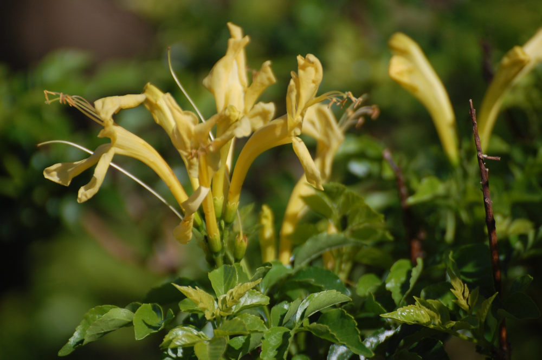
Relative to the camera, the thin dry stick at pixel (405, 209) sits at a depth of 21.1 centimeters.
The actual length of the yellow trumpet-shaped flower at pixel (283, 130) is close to 4.7 centimeters.
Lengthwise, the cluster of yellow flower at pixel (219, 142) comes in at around 9.1 centimeters.
